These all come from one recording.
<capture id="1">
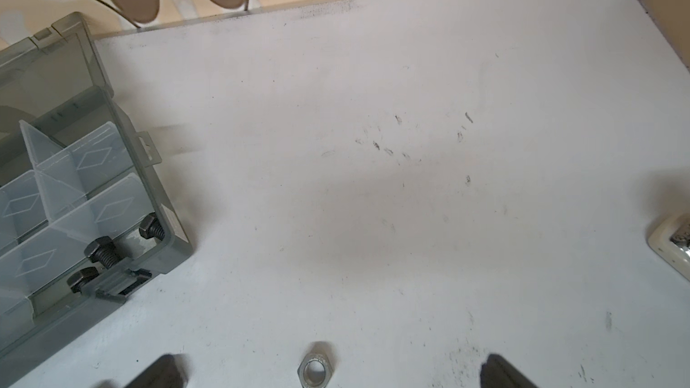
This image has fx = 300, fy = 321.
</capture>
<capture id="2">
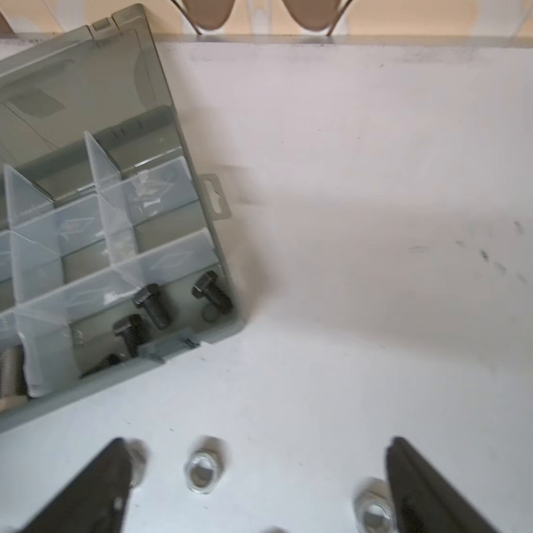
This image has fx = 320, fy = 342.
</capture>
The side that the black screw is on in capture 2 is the left.
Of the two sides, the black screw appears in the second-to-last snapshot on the left.
